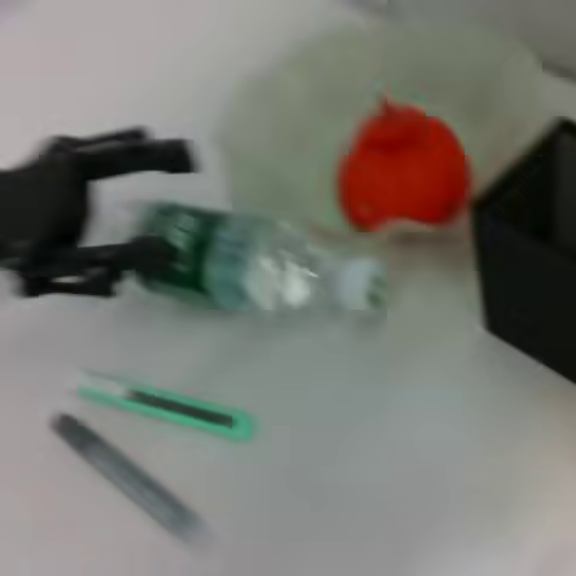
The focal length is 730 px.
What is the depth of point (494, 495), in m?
0.37
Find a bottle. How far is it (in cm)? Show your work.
Location: (237, 263)
Edges: (174, 253), (384, 282)
Apparent size = √((384 - 174)² + (282 - 253)²) = 212 px
Physical size ≈ 12.6 cm
Distance from the camera = focal length × physical size / apparent size = 730 × 12.6 / 212 = 43.4 cm
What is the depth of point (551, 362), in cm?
39.6
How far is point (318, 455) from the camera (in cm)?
39.8
